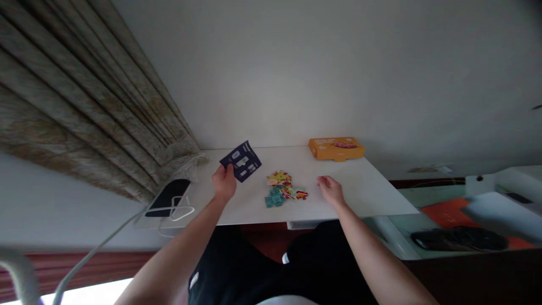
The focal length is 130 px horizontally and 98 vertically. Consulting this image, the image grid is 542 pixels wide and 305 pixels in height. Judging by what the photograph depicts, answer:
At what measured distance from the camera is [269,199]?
1.492ft

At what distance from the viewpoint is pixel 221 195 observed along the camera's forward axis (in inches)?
13.69

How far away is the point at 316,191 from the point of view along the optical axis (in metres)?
0.492

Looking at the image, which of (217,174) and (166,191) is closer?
(217,174)

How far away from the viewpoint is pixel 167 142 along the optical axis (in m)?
0.540

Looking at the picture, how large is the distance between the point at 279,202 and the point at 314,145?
0.387 meters

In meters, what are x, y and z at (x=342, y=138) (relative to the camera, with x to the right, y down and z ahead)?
(0.382, -0.099, 0.682)

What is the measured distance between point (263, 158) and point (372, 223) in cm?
69.5

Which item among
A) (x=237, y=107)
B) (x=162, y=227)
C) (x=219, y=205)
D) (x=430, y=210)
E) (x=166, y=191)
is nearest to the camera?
(x=219, y=205)

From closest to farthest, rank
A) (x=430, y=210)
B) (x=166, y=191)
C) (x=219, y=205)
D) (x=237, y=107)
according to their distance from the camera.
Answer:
(x=219, y=205) → (x=166, y=191) → (x=237, y=107) → (x=430, y=210)

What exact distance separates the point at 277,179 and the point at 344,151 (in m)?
0.375

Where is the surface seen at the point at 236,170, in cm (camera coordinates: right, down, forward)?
(-10.9, 7.9, 44.0)

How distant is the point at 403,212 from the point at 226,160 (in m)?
0.599

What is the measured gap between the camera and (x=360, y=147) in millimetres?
634

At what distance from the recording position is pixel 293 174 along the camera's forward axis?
55.1 cm

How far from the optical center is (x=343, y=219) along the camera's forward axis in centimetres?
37.3

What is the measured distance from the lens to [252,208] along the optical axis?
451mm

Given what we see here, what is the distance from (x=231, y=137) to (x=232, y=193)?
1.231ft

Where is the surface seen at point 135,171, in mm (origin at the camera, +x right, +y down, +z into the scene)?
(-399, 73, 395)

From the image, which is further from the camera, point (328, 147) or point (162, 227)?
point (328, 147)

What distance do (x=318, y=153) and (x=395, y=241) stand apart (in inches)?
24.48

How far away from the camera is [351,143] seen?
64.7cm
